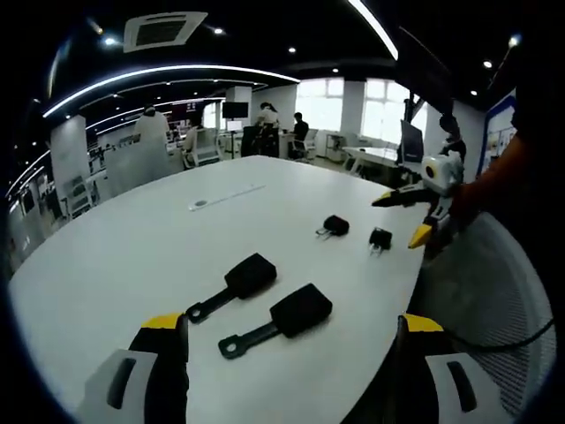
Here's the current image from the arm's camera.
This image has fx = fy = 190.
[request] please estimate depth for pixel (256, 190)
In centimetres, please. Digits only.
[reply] 63.1
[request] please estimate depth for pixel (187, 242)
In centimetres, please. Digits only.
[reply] 36.2
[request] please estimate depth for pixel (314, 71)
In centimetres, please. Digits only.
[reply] 418.0
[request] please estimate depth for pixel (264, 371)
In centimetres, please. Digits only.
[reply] 16.6
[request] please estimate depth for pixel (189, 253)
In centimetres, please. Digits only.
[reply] 33.4
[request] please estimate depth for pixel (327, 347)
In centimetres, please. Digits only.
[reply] 19.6
